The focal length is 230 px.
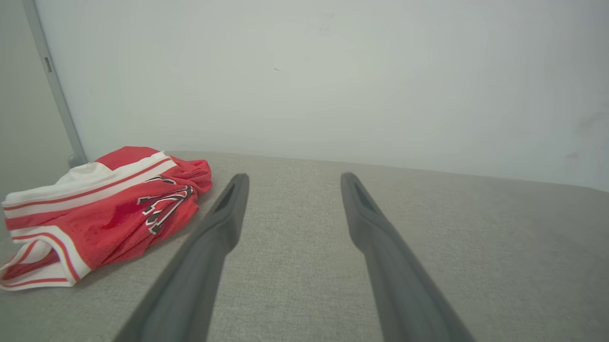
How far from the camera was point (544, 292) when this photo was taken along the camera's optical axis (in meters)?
0.231

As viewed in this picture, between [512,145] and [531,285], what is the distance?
1.761 feet

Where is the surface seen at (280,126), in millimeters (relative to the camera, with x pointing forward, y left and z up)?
(638, 61, 105)

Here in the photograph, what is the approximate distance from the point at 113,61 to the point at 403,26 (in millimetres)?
729

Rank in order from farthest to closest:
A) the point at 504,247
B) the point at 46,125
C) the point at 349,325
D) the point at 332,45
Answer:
the point at 46,125
the point at 332,45
the point at 504,247
the point at 349,325

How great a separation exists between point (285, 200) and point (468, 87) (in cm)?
54.8

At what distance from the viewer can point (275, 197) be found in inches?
13.82

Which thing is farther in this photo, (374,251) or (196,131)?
(196,131)

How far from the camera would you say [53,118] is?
0.617 metres

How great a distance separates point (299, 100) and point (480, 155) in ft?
1.740

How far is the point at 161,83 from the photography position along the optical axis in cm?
60.7

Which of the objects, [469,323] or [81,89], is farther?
[81,89]

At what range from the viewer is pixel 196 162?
0.344m

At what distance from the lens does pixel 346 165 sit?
48.2cm

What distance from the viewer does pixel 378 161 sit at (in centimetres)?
66.6

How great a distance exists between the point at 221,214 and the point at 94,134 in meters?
0.872

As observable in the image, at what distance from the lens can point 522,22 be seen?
0.492 meters

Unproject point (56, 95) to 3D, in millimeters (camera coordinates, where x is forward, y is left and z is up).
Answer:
(614, 688, 194)

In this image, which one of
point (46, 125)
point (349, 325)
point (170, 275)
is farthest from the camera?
point (46, 125)

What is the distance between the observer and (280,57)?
1.841 ft

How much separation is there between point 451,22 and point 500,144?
1.180 feet

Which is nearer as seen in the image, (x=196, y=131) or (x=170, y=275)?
(x=170, y=275)

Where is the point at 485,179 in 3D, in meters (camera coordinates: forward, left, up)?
(0.462, -0.374, -0.031)
